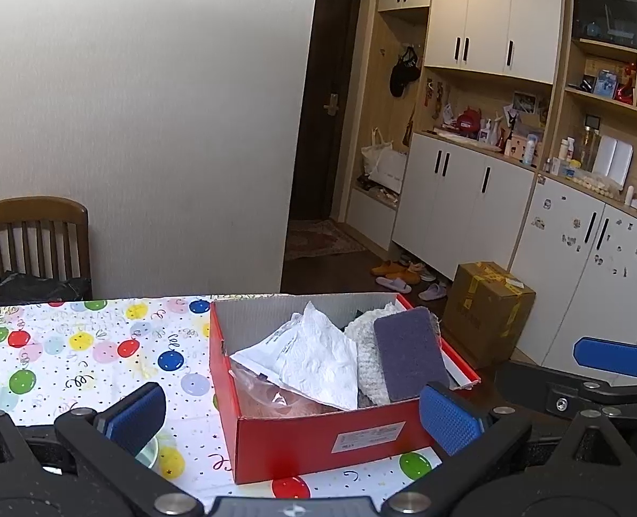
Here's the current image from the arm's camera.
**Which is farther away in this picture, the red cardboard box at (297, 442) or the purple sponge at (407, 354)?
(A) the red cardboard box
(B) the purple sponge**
B

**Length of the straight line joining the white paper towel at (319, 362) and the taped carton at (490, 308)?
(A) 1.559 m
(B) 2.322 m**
A

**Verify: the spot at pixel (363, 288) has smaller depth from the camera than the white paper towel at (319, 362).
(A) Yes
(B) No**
B

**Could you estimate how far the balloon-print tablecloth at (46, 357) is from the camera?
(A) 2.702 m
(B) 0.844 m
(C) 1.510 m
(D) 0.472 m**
D

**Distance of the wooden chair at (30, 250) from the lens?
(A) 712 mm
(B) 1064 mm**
B

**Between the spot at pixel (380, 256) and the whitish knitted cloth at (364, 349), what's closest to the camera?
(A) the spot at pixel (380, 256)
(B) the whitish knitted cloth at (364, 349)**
B

